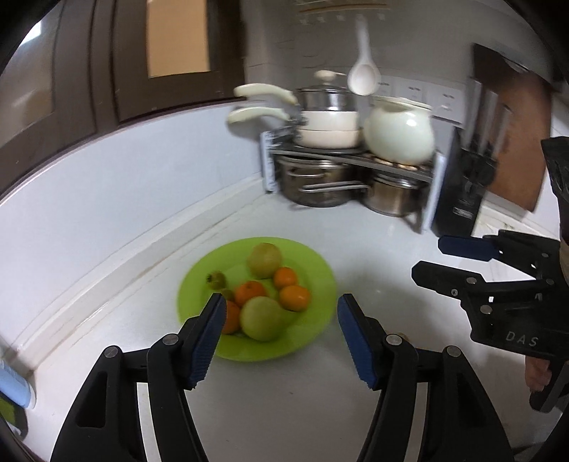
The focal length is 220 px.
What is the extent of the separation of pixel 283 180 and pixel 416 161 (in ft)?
0.990

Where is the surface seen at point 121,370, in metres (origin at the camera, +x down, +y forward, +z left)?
(0.046, 0.052, 0.058)

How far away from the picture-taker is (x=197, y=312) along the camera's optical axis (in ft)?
0.848

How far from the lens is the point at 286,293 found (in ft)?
0.846

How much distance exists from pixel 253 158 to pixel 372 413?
0.544 meters

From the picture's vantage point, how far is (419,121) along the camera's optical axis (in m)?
0.288

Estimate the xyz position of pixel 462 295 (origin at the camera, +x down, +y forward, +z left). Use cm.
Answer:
(3.0, 9.0, -10.2)

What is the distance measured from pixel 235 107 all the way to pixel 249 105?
0.156 ft

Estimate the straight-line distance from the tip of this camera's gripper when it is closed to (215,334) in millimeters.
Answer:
49

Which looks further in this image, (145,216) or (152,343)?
(145,216)

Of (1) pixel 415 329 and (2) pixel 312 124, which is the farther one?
(2) pixel 312 124

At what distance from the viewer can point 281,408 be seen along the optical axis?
171mm

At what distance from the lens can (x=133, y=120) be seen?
11.50 inches

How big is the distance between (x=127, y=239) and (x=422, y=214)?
57.1 cm

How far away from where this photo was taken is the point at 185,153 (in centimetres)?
35.7

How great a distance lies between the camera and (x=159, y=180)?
33.2 centimetres

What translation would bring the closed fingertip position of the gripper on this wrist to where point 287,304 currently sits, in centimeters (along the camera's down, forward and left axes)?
(4.2, 12.7, -0.6)

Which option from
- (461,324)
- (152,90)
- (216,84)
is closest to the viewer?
(461,324)

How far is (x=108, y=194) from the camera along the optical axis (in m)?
0.260

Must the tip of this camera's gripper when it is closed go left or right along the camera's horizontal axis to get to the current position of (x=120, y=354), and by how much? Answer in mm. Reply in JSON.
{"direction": "left", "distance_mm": 62}

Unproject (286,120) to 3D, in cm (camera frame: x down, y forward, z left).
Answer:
(-26.2, 42.3, -0.9)

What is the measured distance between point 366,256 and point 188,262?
310 mm

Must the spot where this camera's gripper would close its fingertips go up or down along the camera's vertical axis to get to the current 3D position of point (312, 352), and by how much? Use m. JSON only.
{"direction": "down", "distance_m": 0.091}

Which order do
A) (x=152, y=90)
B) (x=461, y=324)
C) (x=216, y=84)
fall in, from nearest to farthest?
1. (x=461, y=324)
2. (x=152, y=90)
3. (x=216, y=84)

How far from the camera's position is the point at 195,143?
0.368m

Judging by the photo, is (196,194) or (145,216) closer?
(145,216)

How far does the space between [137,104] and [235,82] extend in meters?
0.266
